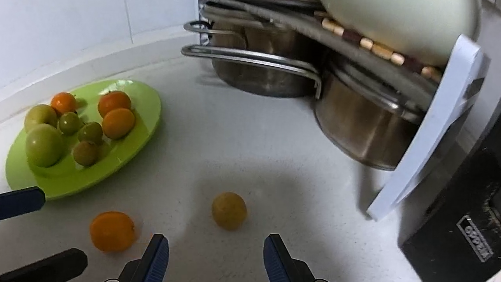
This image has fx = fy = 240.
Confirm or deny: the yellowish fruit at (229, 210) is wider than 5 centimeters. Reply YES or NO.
NO
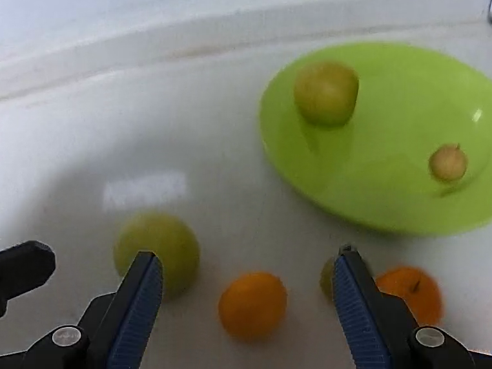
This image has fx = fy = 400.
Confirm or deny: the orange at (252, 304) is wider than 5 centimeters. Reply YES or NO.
NO
